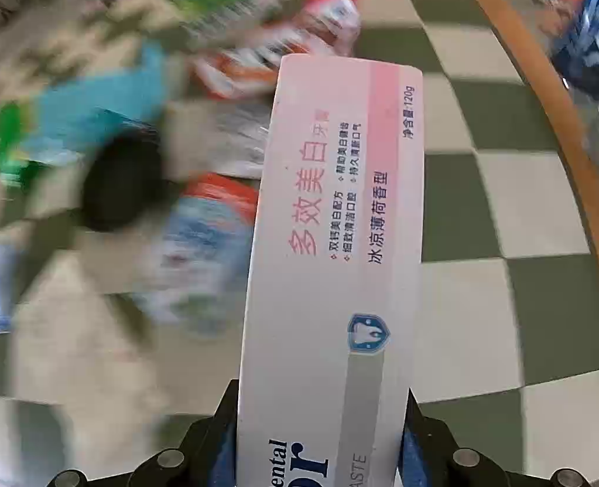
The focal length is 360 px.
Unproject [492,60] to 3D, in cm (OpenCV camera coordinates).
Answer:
(22.7, -23.5, 35.6)

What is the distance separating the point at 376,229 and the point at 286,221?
0.078ft

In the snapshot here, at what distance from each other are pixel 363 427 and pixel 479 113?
1.120 feet

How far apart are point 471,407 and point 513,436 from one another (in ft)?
0.144

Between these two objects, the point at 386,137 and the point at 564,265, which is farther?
the point at 564,265

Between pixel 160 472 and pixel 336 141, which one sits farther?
pixel 336 141

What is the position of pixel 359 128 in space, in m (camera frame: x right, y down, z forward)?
(0.017, -0.034, 0.099)

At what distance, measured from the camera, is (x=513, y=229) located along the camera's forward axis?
26.7 cm

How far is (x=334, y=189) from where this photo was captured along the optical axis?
0.315ft

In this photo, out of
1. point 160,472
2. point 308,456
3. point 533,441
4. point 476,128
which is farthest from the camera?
point 476,128

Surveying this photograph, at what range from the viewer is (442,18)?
0.398 meters

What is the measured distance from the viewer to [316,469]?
0.081 meters

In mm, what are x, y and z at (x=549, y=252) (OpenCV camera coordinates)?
(212, 0, 255)

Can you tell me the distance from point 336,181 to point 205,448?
7.5 centimetres

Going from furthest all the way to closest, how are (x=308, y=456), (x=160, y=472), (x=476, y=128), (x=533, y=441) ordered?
(x=476, y=128), (x=533, y=441), (x=308, y=456), (x=160, y=472)

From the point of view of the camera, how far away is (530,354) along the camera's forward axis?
22.5 cm

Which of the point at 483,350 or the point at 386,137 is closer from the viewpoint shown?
the point at 386,137

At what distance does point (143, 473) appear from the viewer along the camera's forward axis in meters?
0.059

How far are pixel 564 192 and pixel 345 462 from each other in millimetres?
329

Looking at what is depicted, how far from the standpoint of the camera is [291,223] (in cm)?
9.5

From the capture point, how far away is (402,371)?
86 millimetres

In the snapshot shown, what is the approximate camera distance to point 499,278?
251mm
